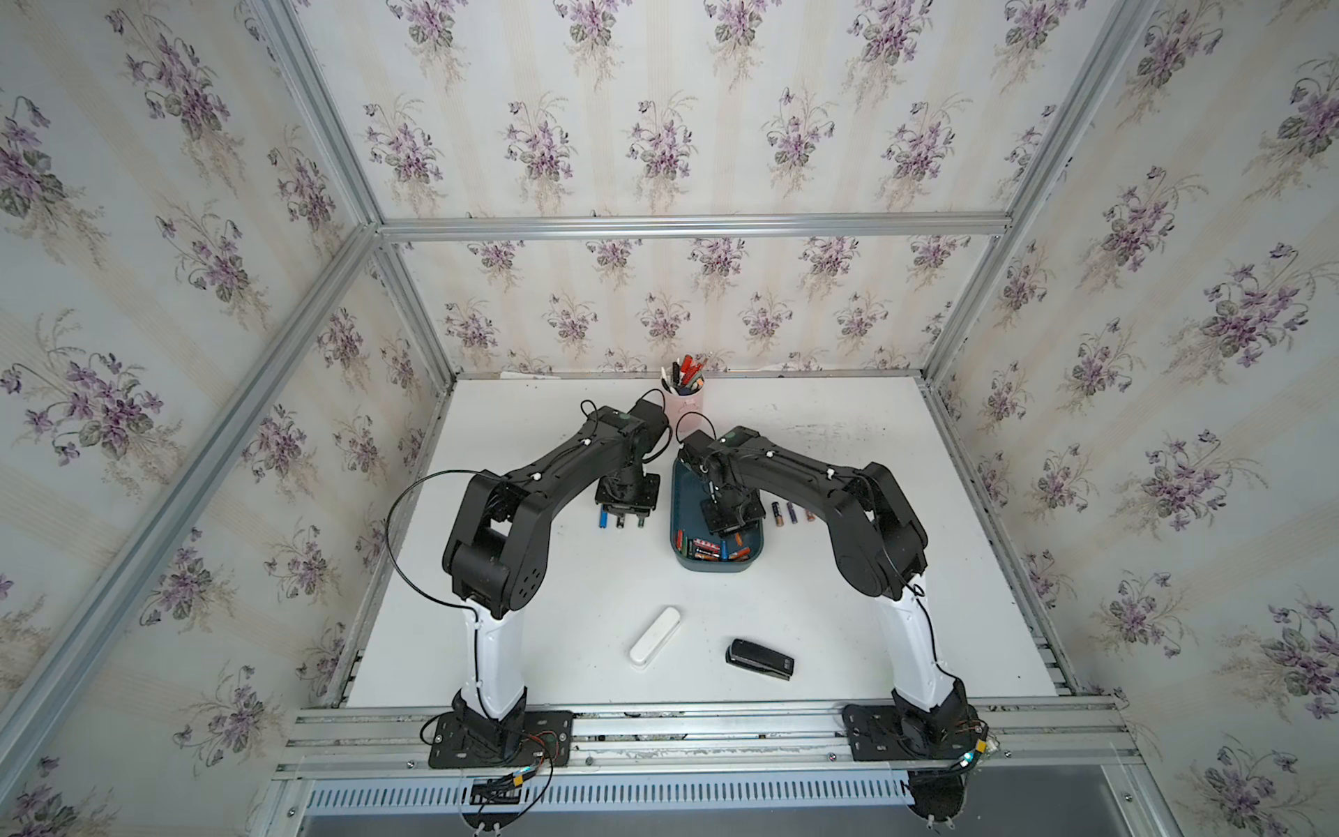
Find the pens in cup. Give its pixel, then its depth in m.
(685, 378), 1.086 m
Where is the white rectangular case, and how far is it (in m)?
(644, 649), 0.796 m
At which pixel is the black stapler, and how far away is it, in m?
(740, 652), 0.791 m
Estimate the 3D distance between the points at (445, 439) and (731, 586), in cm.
69.0
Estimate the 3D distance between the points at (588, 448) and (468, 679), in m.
0.314
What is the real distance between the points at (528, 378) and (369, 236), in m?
0.445
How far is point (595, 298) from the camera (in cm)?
111.2
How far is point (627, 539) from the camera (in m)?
0.973
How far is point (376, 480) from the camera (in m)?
0.991
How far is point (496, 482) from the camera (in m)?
0.532
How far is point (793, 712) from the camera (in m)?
0.778
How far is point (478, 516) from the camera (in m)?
0.527
